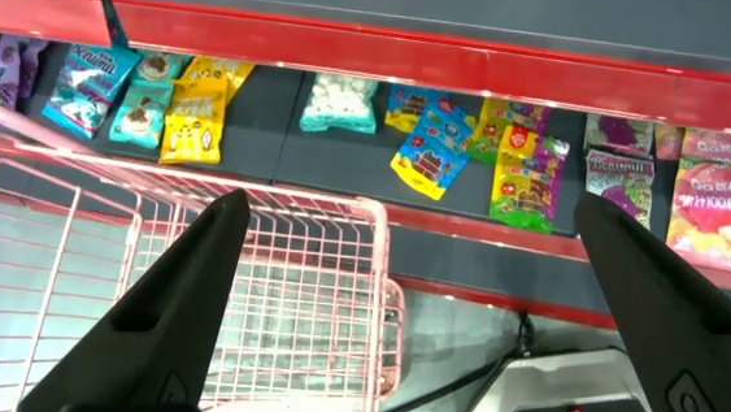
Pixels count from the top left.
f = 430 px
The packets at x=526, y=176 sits 67.2 cm from the camera.
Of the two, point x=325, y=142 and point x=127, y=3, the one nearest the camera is point x=127, y=3.
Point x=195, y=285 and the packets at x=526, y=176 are 65.2 cm apart.
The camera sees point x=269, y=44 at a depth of 34.8 cm.
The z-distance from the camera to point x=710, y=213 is 63.6 cm.
